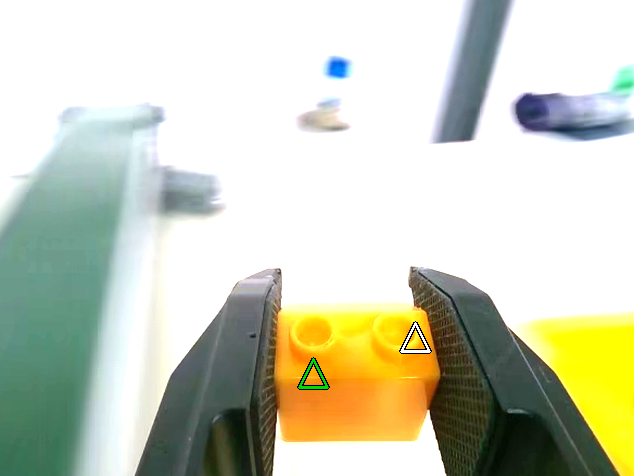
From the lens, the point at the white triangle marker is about 81 mm away.
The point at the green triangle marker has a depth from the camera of 78 mm.
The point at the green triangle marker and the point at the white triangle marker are 20 mm apart.
